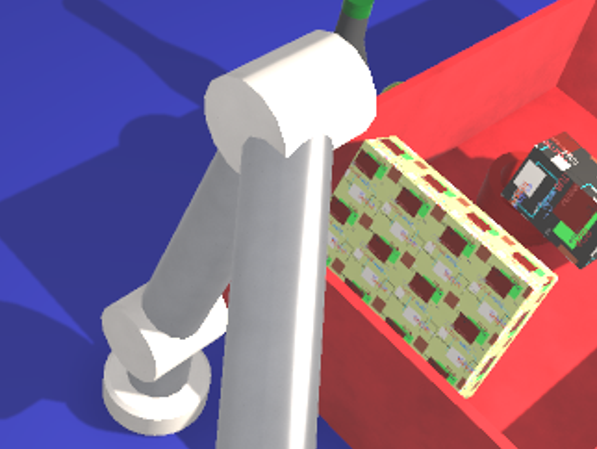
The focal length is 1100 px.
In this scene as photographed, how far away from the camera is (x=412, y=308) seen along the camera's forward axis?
104.6cm

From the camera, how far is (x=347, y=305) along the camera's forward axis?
92.6 centimetres

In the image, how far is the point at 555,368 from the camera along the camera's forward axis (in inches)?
44.23

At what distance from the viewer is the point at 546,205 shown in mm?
1145

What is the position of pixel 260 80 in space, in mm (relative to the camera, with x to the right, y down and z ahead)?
(-22, -83, 639)

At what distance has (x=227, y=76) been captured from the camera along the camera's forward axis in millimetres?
647

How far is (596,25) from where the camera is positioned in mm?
1332

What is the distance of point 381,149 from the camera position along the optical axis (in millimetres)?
1052

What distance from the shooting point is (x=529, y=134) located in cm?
135.2
